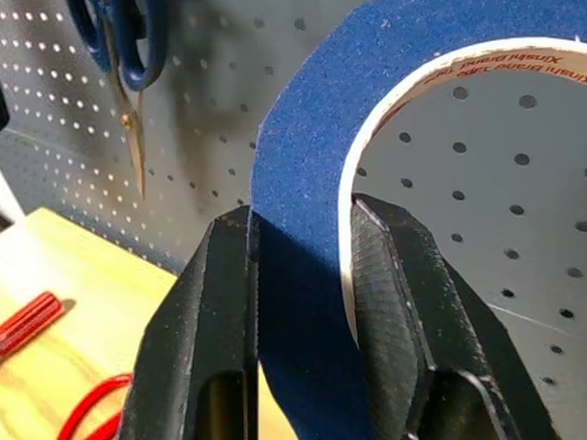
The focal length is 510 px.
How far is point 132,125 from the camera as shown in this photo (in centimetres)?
31.8

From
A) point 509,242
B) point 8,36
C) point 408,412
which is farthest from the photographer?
point 8,36

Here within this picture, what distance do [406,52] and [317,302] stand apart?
5.2 centimetres

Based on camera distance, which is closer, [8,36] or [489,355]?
[489,355]

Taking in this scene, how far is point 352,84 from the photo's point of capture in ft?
0.324

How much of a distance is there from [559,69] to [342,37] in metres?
0.045

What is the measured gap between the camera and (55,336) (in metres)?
0.423

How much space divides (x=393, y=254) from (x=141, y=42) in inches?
9.69

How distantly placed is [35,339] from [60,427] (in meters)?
0.105

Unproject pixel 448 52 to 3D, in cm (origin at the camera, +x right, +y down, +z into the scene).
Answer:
(3.0, -3.3, 9.8)

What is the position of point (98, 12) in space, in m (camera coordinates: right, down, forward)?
(-0.103, -0.110, 0.252)

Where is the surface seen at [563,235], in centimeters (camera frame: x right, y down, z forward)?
(11.6, 0.6, 22.5)

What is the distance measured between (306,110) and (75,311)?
1.343 feet

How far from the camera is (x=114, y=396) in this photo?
0.364m

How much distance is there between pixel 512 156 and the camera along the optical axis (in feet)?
0.710

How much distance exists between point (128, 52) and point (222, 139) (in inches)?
3.22

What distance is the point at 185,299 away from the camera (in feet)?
0.239

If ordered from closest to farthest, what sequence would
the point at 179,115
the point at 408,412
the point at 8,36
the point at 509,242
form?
the point at 408,412 → the point at 509,242 → the point at 179,115 → the point at 8,36

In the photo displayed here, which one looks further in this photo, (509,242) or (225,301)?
(509,242)

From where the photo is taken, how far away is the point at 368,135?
0.097m

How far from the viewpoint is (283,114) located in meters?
0.099

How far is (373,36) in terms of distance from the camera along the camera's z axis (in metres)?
0.100

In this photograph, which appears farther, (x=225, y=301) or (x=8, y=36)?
(x=8, y=36)
